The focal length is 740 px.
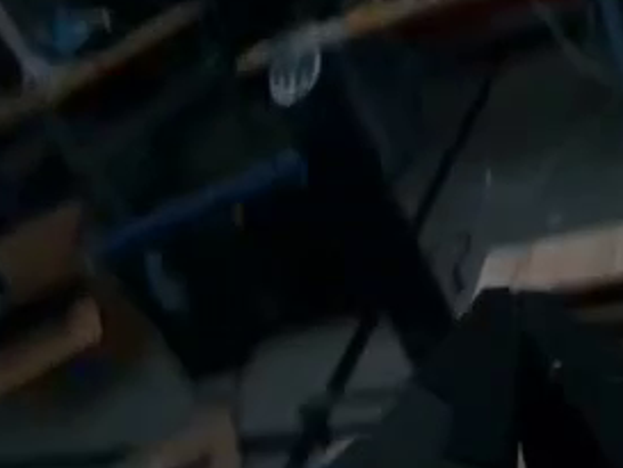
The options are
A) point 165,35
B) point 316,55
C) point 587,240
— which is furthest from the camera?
point 165,35

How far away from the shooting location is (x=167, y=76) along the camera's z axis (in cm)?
405.6

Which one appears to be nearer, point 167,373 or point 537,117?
point 167,373

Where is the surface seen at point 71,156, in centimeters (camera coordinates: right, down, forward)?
(-116.5, -39.3, 396.6)

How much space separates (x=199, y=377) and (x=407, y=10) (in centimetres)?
155.0

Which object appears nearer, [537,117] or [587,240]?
[587,240]

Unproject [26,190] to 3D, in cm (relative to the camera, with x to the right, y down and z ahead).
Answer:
(-141.4, -22.7, 408.8)

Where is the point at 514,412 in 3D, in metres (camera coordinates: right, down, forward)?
(0.019, 0.017, 0.068)

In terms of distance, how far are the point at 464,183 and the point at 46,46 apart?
2.576 metres

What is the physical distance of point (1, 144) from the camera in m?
4.059

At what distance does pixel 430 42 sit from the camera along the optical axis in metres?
3.859

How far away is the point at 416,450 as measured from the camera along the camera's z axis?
61 millimetres

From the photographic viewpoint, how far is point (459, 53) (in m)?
3.852

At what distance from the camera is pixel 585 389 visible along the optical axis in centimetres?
7.0

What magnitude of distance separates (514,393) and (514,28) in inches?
153.60

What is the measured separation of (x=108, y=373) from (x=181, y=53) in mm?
1739

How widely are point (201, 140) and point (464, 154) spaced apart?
53.63 inches

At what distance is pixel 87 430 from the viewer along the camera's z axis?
283.2cm

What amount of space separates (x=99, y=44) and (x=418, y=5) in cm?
207.9

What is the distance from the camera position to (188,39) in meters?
3.991

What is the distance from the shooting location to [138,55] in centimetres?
401.4

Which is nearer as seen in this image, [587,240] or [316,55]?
[587,240]

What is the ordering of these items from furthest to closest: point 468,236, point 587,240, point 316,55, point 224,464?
point 468,236 > point 224,464 > point 316,55 > point 587,240
